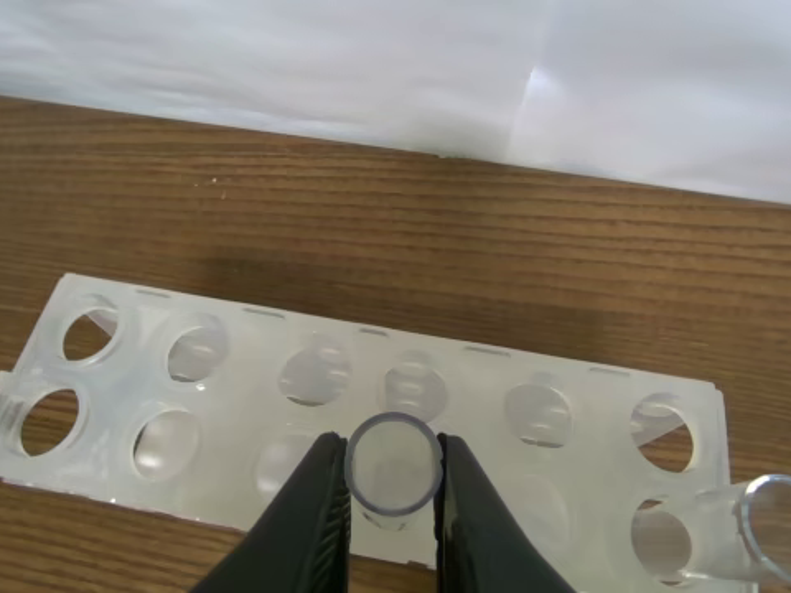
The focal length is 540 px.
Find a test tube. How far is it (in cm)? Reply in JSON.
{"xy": [394, 470], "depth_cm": 8.8}
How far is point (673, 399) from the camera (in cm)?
13.4
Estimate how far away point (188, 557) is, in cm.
20.2
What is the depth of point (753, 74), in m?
0.21
